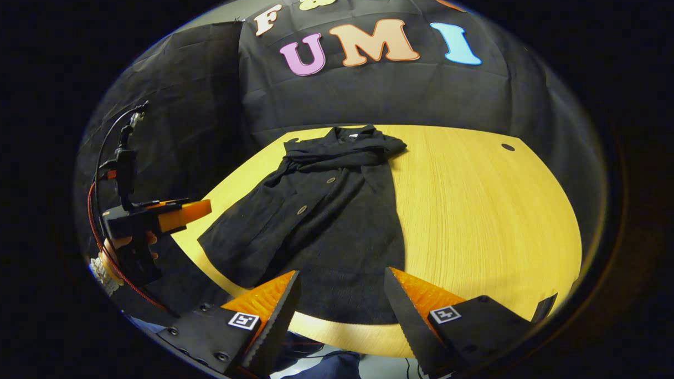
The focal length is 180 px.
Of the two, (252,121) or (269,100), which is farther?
(252,121)

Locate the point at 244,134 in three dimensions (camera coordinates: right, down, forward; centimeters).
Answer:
(-63.0, -45.2, 109.9)

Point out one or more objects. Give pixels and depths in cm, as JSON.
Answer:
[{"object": "table", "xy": [482, 215], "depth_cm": 23.0}, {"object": "garment", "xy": [327, 226], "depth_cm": 27.9}]

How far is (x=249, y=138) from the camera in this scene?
1.15m

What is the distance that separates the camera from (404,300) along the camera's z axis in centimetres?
9.0

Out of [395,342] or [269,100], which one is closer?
[395,342]

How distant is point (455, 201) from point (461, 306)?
26.1 cm

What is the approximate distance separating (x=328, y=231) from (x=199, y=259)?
0.882 feet

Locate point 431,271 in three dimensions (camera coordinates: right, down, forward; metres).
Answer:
(0.119, 0.111, 0.183)

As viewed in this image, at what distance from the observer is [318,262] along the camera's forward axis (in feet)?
0.74

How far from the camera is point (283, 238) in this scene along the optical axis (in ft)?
0.80

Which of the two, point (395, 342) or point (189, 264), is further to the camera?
point (189, 264)

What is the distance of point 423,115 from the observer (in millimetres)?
678

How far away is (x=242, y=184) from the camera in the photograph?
477 millimetres

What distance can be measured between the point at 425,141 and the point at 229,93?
1.19 metres

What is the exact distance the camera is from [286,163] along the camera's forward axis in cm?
46.1

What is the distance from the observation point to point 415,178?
349 mm

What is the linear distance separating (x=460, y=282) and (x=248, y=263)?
0.972 ft
